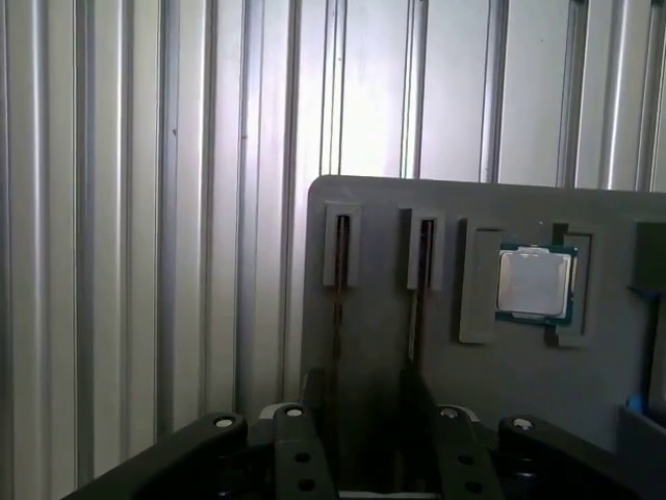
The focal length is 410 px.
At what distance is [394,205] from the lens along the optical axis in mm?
194

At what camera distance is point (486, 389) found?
0.662 feet

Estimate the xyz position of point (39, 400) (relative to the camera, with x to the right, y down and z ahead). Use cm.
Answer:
(-14.9, 7.4, 20.6)

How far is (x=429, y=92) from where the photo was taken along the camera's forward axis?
19.9 centimetres

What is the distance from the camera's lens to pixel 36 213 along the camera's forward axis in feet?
0.655

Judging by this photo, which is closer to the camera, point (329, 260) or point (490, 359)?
point (329, 260)

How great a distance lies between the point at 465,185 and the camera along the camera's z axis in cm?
19.5

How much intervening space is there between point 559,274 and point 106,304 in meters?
0.218

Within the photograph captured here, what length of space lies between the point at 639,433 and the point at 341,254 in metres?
0.164

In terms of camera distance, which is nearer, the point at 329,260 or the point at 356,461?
the point at 329,260

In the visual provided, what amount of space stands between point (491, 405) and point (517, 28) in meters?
0.185

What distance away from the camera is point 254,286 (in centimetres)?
20.4

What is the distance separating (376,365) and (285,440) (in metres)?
0.108

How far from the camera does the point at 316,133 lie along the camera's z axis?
19.9cm

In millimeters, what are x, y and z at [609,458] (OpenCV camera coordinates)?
(61, 45, 90)

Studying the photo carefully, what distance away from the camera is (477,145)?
20.1cm
